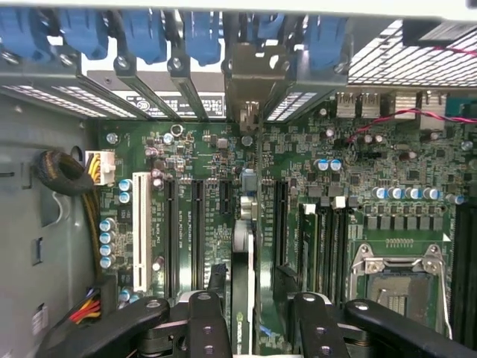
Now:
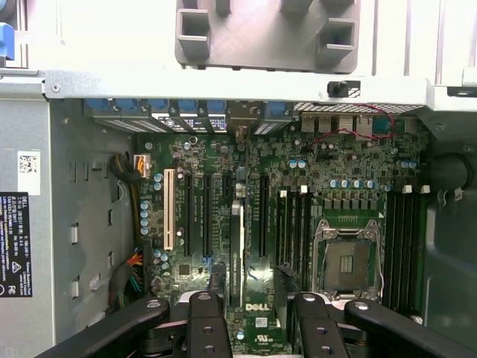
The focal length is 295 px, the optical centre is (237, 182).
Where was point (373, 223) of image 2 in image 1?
[434, 249]
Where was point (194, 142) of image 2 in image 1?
[178, 133]
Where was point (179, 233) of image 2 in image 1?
[156, 266]
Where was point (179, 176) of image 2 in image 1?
[156, 182]
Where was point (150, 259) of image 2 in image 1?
[114, 304]
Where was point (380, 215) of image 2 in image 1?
[445, 238]
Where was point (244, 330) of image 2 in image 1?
out of view
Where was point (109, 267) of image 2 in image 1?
[38, 330]
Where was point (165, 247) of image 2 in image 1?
[136, 288]
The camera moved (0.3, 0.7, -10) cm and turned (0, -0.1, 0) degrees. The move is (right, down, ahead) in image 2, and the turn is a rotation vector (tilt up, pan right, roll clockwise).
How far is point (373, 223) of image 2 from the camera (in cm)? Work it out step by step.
Same point in image 1: (434, 249)
Lens distortion: small
Without the rotation = (434, 249) rotated by (0, 0.1, 0) degrees = (435, 249)
Parallax in x = 435 − 373 = 62 px
Pixels from centre = 435 − 237 = 198 px
Depth = (focal length × move right − pixels from centre × move ahead) ÷ parallax = (295 × 0.3 − 198 × (-10)) ÷ 62 = (88.5 − (-1980)) ÷ 62 = 2068.5 ÷ 62 = 33.4 cm
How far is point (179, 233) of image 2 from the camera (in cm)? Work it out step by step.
Same point in image 1: (156, 266)
Lens distortion: small
Without the rotation = (156, 266) rotated by (0, 0.1, 0) degrees = (157, 266)
Parallax in y = 266 − 233 = 33 px
Pixels from centre = 266 − 182 = 84 px
Depth = (focal length × move down − pixels from centre × move ahead) ÷ parallax = (295 × 0.7 − 84 × (-10)) ÷ 33 = (206.5 − (-840)) ÷ 33 = 1046.5 ÷ 33 = 31.7 cm
